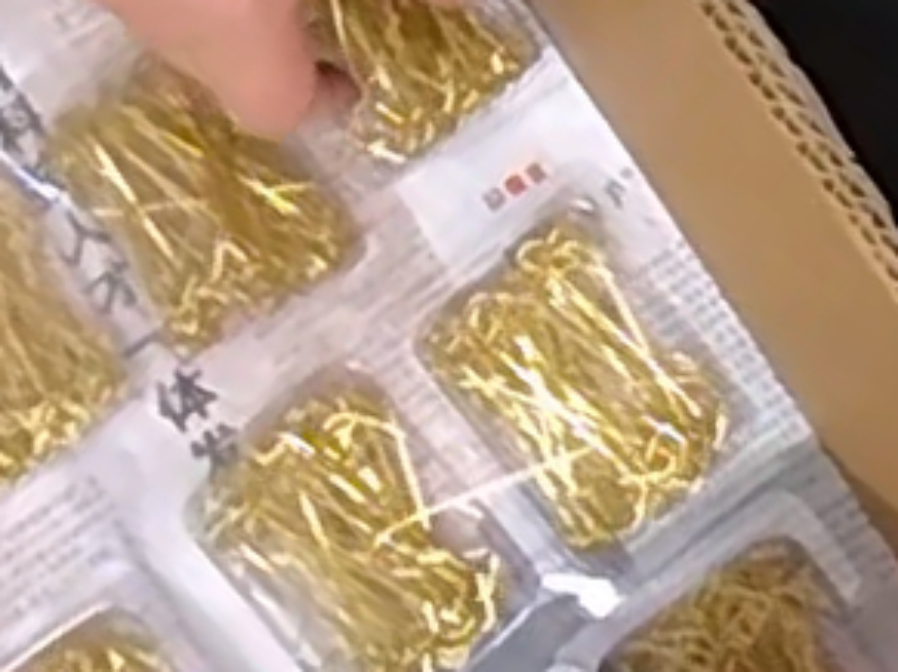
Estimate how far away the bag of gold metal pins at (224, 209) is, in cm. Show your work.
Edges: (128, 75), (281, 306)
Actual span ≈ 6.8 cm
Span in pixels = √((281 − 128)² + (306 − 75)²) = 277 px
Focal length ≈ 1760 px
Distance = focal length × actual span ÷ span in pixels = 1760 × 6.8 ÷ 277 = 43.2 cm
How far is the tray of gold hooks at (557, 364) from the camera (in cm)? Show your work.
Edges: (489, 271), (677, 506)
Actual span ≈ 7.3 cm
Span in pixels = √((677 − 489)² + (506 − 271)²) = 301 px
Distance = focal length × actual span ÷ span in pixels = 1760 × 7.3 ÷ 301 = 42.7 cm
